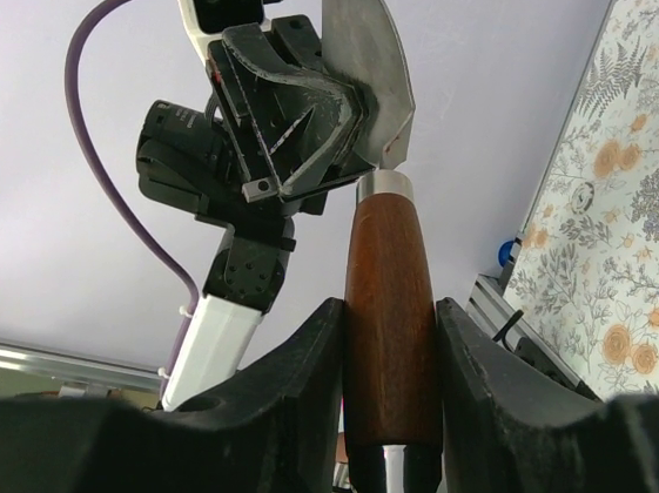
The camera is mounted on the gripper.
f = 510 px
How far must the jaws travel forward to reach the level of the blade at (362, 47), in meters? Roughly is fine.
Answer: I'd say 0.11 m.
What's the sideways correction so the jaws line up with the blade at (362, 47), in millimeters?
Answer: 12 mm left or so.
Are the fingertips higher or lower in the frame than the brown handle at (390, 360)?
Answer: The fingertips are higher in the frame.
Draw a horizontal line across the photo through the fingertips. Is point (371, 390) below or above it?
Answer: In the photo, point (371, 390) is below the fingertips.
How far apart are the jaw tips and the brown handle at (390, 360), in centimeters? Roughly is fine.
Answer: I'd put it at 3 cm.
